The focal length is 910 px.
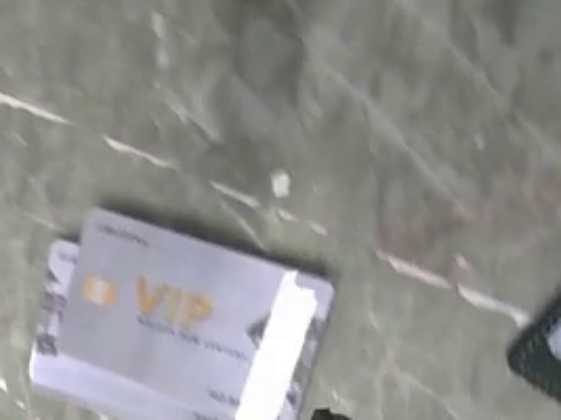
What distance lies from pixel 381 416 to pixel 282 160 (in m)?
0.091

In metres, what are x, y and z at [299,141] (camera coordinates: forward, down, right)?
(0.303, -0.021, 0.004)

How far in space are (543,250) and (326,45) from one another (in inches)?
3.57

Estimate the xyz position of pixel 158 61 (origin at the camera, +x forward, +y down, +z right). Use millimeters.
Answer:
(307, -49, -41)

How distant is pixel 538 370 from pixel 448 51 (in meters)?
0.101

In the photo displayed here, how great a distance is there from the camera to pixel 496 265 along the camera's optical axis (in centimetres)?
29.9

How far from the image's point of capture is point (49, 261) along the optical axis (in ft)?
1.047

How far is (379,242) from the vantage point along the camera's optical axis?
30.3 cm

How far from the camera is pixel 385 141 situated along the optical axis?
0.300 metres

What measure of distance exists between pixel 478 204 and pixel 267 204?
6.4cm

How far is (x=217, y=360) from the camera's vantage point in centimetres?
30.4

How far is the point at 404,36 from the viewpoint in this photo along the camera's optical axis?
296 mm

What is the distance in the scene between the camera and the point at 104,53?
1.014ft

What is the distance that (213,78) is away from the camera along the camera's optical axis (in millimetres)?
305

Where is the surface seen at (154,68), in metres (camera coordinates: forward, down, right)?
(0.307, -0.047, -0.043)

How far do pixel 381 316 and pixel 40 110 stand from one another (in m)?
0.135

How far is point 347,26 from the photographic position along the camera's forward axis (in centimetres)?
29.8
